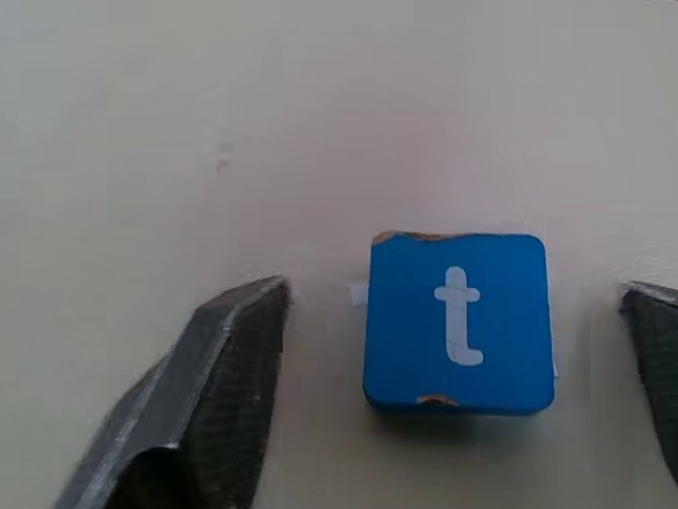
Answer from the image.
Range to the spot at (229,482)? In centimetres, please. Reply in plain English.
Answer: The distance between the lens and the spot at (229,482) is 6.8 cm.
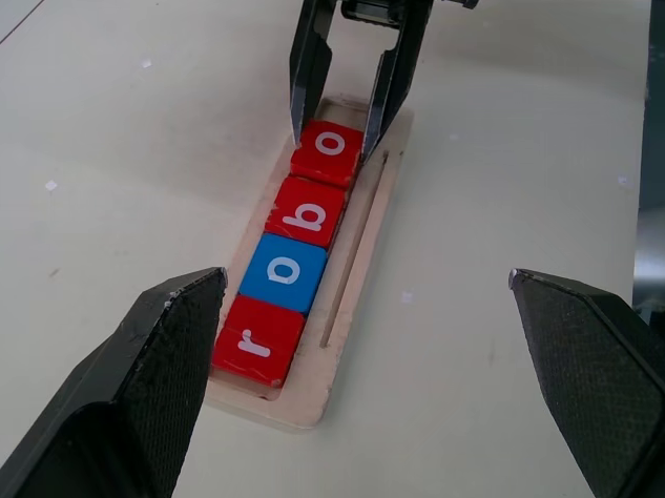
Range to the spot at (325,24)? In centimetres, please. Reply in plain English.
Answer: The distance between the lens and the spot at (325,24) is 20.3 cm.
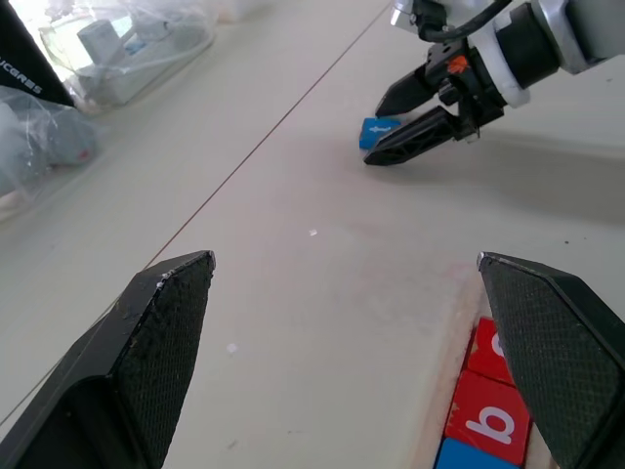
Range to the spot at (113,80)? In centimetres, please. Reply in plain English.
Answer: The distance between the lens and the spot at (113,80) is 42.9 cm.
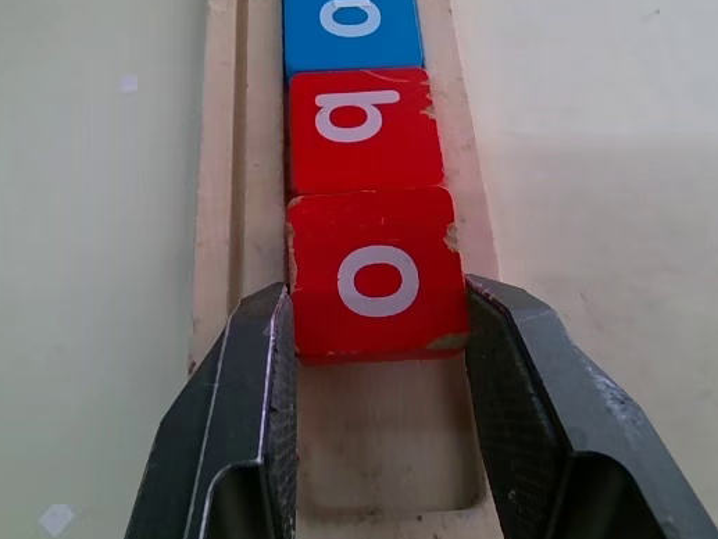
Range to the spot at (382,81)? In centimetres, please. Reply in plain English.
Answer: The distance between the lens and the spot at (382,81) is 11.9 cm.
